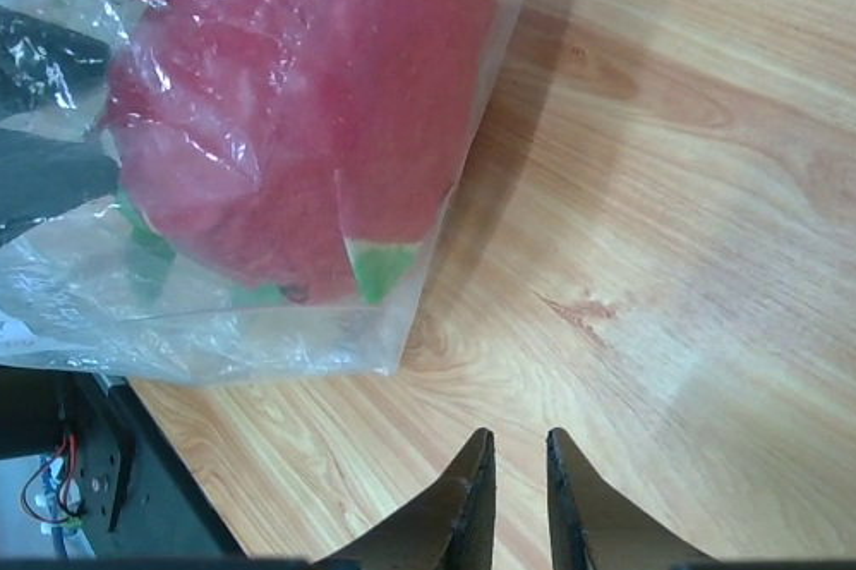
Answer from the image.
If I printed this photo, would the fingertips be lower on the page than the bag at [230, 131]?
yes
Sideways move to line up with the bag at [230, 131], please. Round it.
left: 7 cm
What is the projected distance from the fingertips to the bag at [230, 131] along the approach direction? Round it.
5 cm
